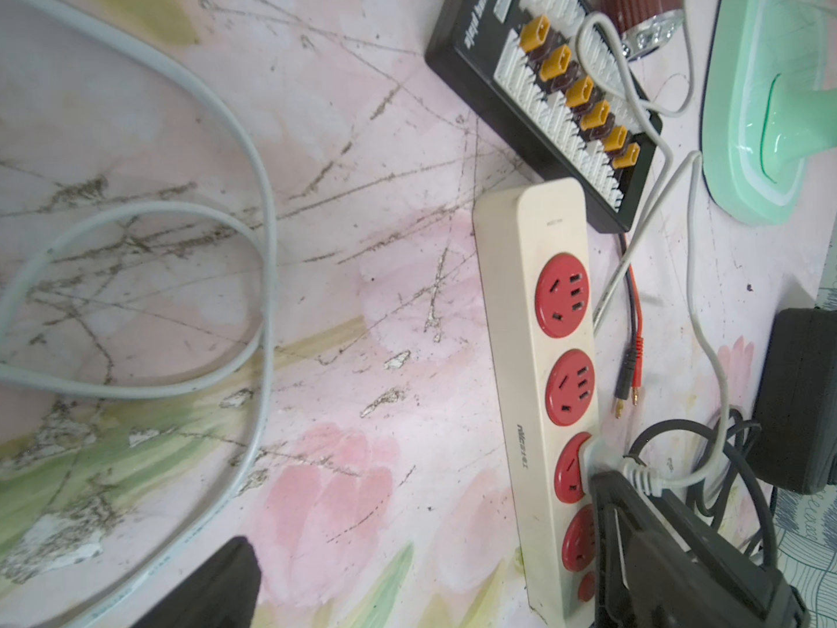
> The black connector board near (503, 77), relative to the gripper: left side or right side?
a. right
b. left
a.
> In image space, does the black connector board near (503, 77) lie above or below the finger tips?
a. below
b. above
b.
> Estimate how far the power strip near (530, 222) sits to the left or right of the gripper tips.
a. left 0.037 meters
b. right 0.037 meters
b.
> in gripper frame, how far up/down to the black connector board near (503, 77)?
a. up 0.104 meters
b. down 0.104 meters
a.
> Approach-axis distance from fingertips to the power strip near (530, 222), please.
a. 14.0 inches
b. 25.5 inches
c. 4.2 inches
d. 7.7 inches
c.
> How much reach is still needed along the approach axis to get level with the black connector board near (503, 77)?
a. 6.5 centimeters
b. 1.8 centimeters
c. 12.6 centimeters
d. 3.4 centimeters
c.
